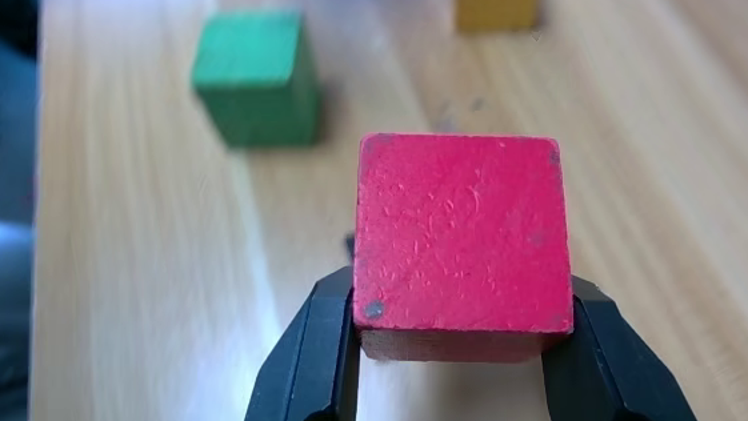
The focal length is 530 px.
Give me the direct distance from the red block near (462, 263) to the green block near (255, 83). A rough figure will do. Tell me briefly.
Answer:
~146 mm
At what distance from the camera does the green block near (255, 83) appear? A rough figure will do. Tell me briefly.
Answer:
207 mm.
Can I get the width of the red block near (462, 263)? A rough figure will do. Tell me briefly.
Answer:
Around 42 mm across.
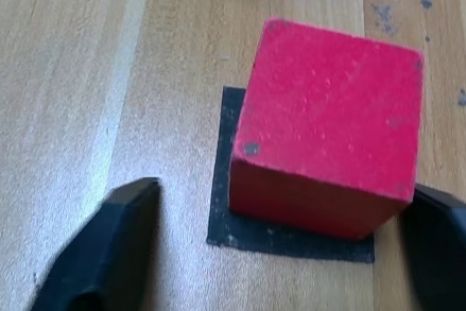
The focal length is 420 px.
At what distance from the camera does the red block appear? A rough figure will do. Tell me briefly.
Answer:
98 mm.
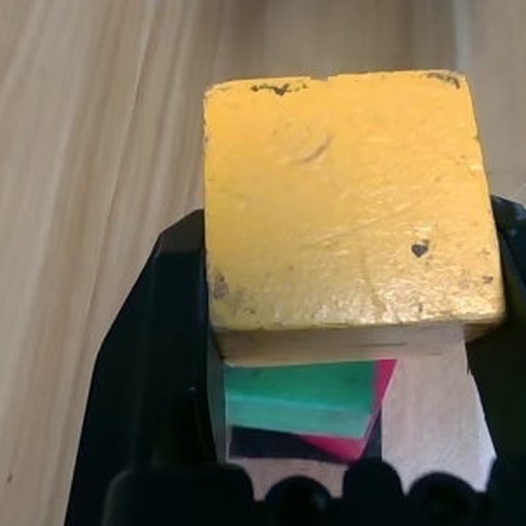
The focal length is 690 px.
At what distance from the camera does the yellow block near (353, 240) appear? A rough figure will do. Tell me briefly.
Answer:
102 mm.
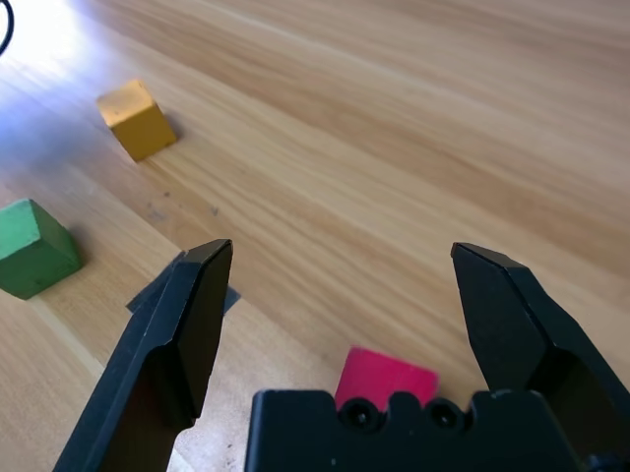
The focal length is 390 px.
At what distance from the camera does the red block near (372, 376) appear? A rough figure will do. Tell me briefly.
Answer:
180 mm.
